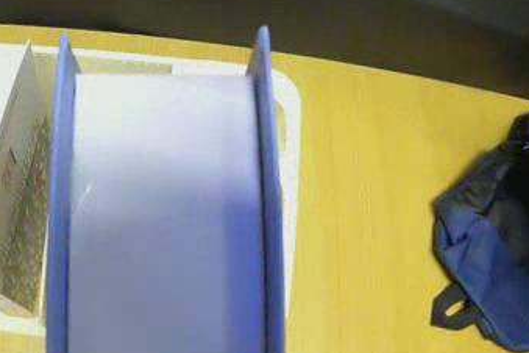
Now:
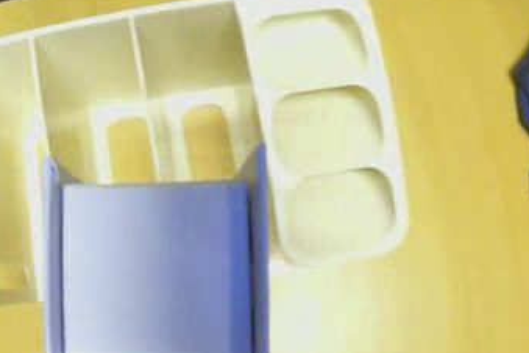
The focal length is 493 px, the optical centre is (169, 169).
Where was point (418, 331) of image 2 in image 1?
out of view
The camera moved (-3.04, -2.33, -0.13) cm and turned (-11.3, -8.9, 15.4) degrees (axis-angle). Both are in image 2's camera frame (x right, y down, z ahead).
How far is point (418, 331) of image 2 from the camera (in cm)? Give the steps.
In image 1: out of view, so can't triangulate
Estimated depth ≈ 44.1 cm
